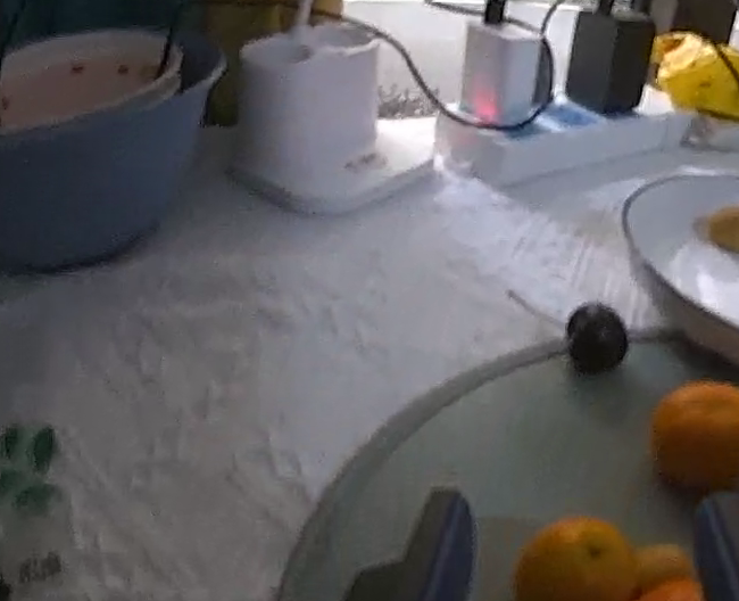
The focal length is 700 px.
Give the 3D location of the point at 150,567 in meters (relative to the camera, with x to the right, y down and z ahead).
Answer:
(-0.071, 0.077, 0.194)

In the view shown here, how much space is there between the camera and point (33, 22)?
40.6cm

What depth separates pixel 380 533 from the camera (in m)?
0.204

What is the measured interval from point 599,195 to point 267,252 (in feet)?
0.644

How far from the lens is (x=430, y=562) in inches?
3.78

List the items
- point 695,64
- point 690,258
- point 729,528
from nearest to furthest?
point 729,528, point 690,258, point 695,64

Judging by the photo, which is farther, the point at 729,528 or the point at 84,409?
the point at 84,409

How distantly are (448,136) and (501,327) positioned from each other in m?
0.170

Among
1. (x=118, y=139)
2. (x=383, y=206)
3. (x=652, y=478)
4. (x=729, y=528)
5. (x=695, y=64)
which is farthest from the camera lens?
(x=695, y=64)

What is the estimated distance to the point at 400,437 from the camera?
236 millimetres

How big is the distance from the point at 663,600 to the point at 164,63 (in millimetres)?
309

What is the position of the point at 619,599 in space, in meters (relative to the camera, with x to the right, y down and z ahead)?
(0.058, 0.073, 0.151)

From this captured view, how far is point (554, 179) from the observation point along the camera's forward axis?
40.4 cm

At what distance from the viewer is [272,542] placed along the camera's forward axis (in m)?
0.203

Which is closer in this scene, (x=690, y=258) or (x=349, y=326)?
(x=349, y=326)

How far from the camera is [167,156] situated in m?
0.304

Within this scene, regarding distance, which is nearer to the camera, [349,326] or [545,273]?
[349,326]

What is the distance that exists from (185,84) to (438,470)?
0.239m

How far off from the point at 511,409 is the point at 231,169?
0.233m

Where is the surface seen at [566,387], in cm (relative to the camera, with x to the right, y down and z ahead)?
(7.4, 3.3, 25.5)

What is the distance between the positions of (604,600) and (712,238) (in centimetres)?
24.5

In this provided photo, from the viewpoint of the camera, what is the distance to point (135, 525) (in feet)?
0.676

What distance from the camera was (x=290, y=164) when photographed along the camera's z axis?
1.243 feet
